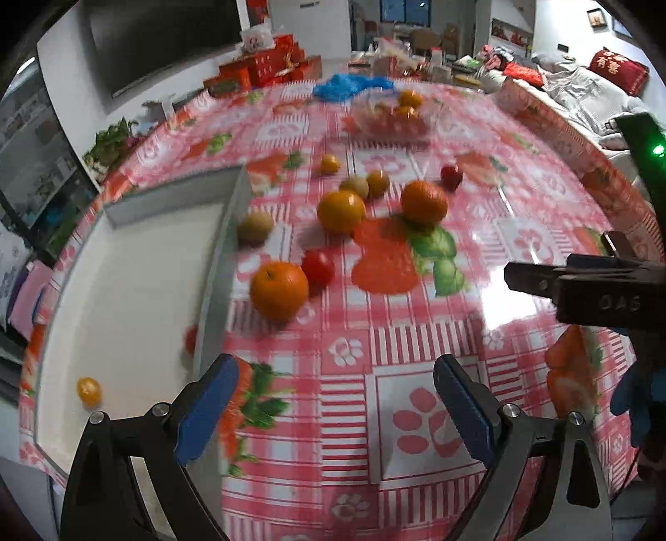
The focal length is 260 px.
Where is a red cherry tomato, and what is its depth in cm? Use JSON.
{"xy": [317, 265], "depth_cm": 16.4}
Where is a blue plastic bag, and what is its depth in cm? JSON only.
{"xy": [341, 87], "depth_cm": 37.7}
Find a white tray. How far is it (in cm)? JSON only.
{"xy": [153, 269], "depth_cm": 19.5}
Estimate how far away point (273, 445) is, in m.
0.123
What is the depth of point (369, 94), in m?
0.293
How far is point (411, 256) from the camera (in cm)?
18.6
